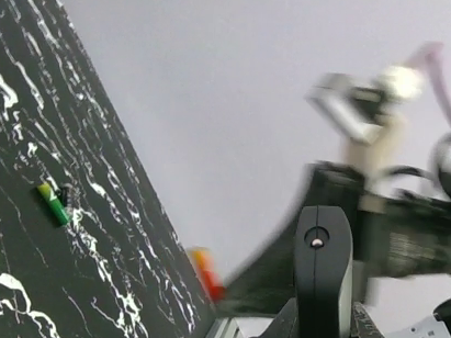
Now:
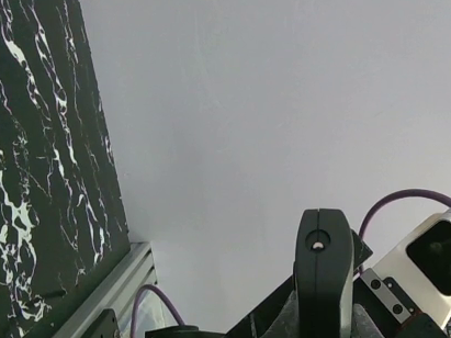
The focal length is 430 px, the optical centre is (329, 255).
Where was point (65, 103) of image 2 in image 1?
[138, 215]
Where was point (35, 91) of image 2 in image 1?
[117, 212]
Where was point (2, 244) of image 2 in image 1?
[123, 326]
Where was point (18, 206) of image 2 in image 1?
[126, 297]
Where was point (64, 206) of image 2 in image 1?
[156, 291]
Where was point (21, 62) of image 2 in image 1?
[103, 195]
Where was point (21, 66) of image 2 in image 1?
[104, 198]
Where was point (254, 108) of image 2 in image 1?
[279, 170]
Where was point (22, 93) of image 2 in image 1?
[109, 216]
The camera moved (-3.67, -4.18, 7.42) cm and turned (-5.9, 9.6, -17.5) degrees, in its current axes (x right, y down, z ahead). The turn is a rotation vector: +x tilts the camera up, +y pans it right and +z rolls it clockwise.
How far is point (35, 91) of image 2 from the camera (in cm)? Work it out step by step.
Same point in image 1: (117, 212)
Lens distortion: too large to triangulate
Depth by eye ≈ 41.6 cm
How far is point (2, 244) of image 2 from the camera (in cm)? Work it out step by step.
Same point in image 1: (123, 326)
Lens distortion: too large to triangulate
Depth by eye ≈ 35.1 cm
